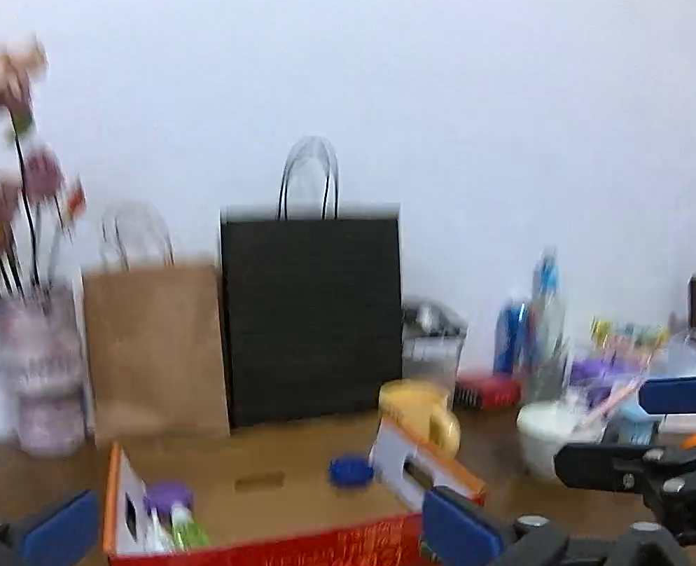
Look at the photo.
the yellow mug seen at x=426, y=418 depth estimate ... 0.644 m
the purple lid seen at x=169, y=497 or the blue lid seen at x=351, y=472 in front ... the purple lid
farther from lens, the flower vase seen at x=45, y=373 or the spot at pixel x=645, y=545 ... the flower vase seen at x=45, y=373
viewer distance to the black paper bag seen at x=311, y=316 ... 0.730 m
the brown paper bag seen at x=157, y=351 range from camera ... 0.709 m
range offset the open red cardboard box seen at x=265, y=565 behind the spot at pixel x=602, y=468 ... 0.184 m
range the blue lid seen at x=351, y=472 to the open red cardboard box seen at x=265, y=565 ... 0.236 m
